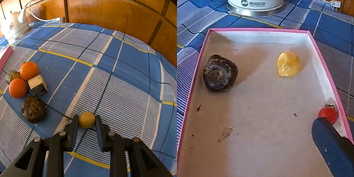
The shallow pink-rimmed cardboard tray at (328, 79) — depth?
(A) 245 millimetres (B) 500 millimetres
A
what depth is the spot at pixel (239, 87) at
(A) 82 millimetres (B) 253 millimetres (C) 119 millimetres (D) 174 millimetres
B
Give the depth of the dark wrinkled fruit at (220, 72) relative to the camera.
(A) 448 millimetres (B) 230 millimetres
B
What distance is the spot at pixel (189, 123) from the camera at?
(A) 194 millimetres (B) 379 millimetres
A
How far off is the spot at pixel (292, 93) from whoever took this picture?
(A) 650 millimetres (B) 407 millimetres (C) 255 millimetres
C
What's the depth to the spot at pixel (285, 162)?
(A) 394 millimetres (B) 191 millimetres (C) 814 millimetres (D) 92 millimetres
B
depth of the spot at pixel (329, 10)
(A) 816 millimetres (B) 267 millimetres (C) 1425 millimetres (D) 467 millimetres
D
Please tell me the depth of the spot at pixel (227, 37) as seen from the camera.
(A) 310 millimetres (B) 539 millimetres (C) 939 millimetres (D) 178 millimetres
A
